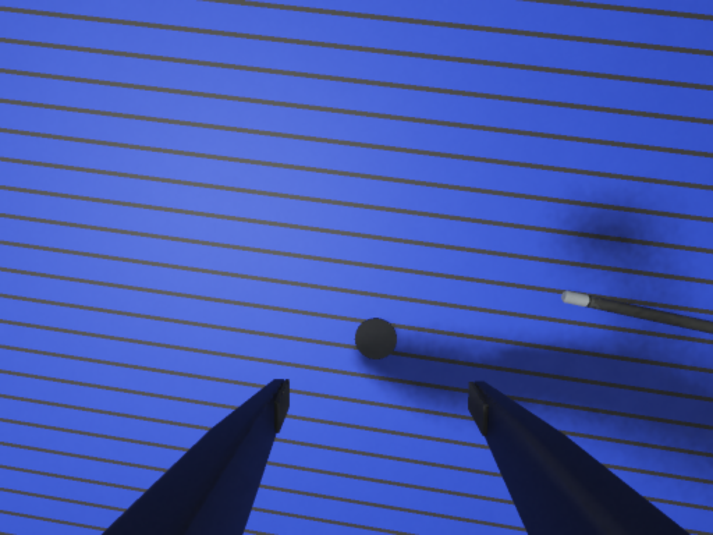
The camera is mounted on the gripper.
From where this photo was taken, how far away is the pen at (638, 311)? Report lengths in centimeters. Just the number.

21.9

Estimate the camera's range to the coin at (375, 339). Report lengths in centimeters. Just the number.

23.6

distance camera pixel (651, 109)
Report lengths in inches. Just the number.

8.3

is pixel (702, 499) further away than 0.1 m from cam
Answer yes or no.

Yes.

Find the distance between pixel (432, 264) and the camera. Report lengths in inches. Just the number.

9.1

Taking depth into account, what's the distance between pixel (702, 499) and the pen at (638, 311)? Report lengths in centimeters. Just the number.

13.0

